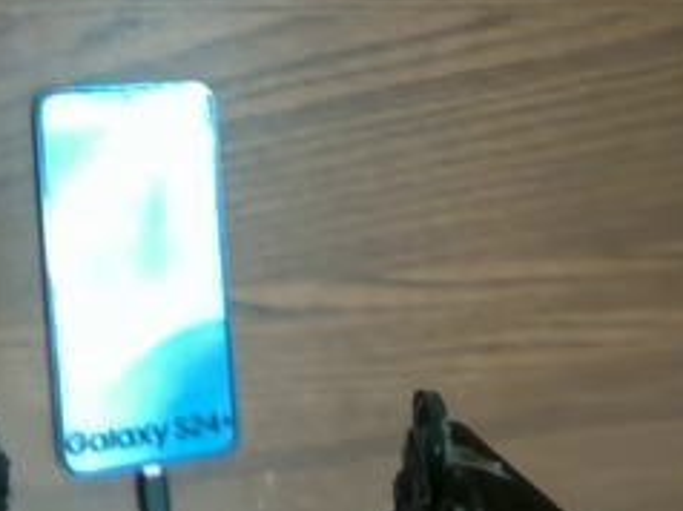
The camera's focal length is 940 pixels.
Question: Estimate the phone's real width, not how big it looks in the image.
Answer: 7.5cm

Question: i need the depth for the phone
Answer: 39.2cm

